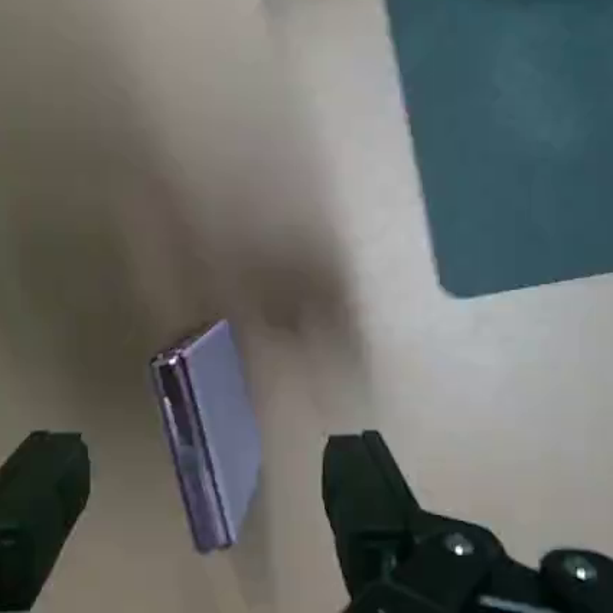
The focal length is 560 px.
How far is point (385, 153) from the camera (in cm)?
26.3
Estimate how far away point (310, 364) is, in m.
0.277
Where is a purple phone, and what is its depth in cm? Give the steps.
Position in the image: (206, 411)
Edge pixels: (188, 339), (237, 531)
Apparent span = √((237 − 188)² + (531 − 339)²) = 198 px
True span ≈ 7.2 cm
Depth = focal length × true span / apparent span = 560 × 7.2 / 198 = 20.4 cm
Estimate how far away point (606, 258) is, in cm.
25.0
